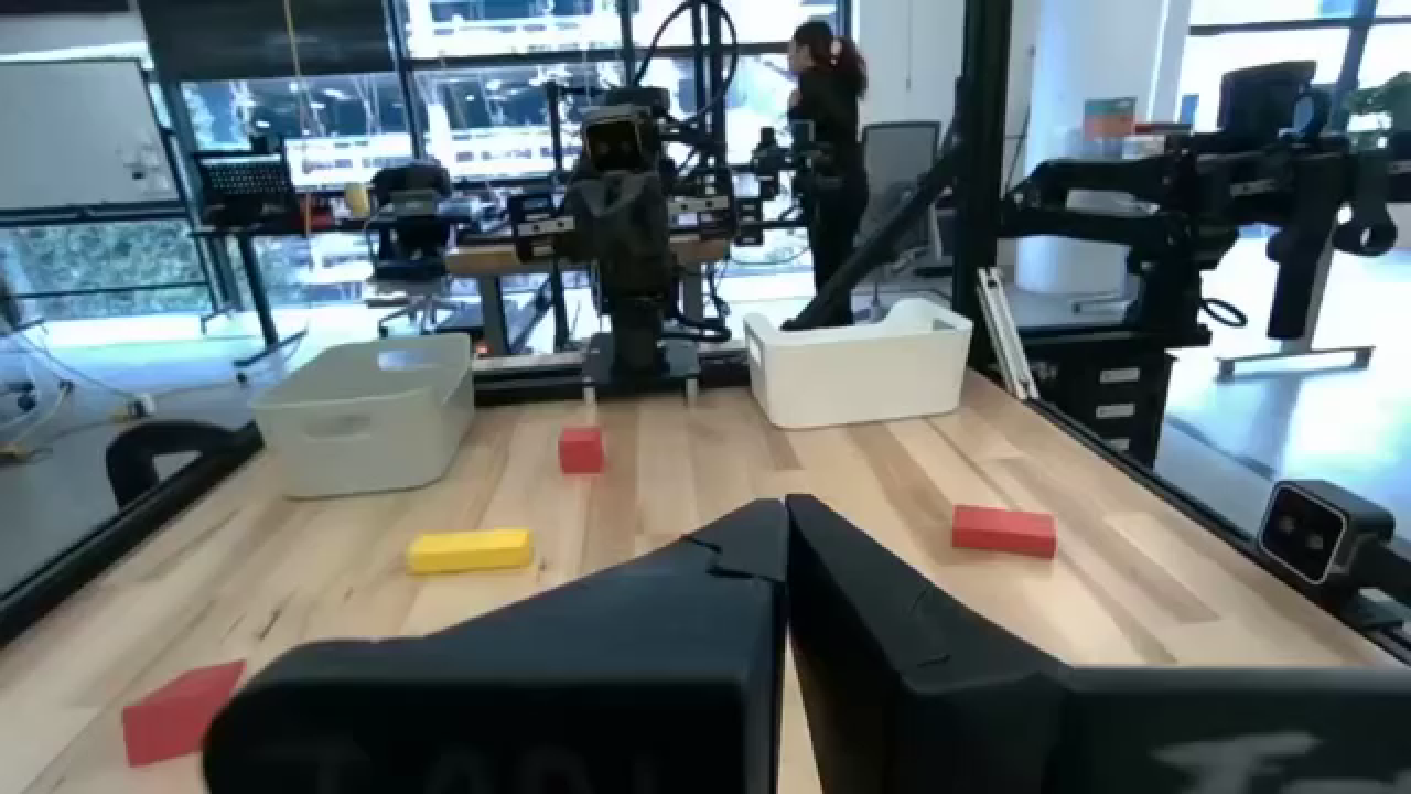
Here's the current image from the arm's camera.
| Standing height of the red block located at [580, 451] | 2.6 centimeters. |
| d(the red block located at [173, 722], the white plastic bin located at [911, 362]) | 55.5 centimeters. |
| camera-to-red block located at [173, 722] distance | 32.1 centimeters. |
